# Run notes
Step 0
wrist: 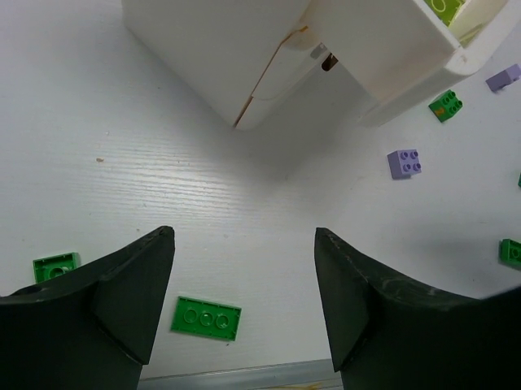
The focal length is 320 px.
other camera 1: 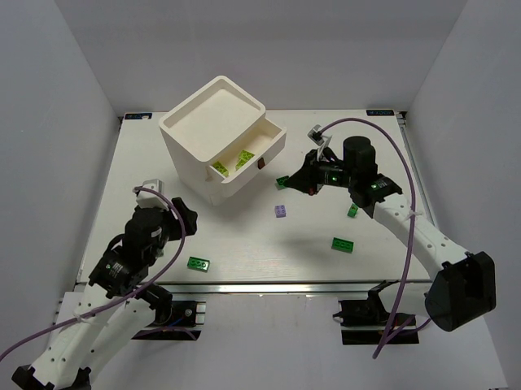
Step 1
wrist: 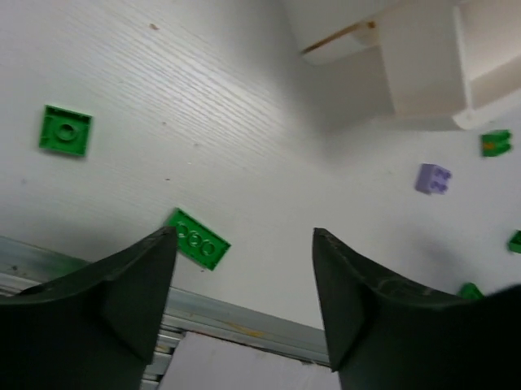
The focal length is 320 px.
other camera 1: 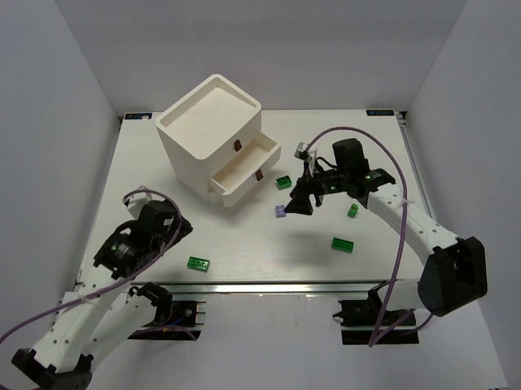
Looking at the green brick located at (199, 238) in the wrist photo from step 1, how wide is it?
approx. 3.2 cm
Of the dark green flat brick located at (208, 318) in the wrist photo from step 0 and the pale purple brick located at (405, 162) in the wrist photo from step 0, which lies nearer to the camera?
the dark green flat brick
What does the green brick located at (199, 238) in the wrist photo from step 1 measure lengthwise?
approx. 6.5 cm
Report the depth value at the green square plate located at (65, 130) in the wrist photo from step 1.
approx. 23.9 cm
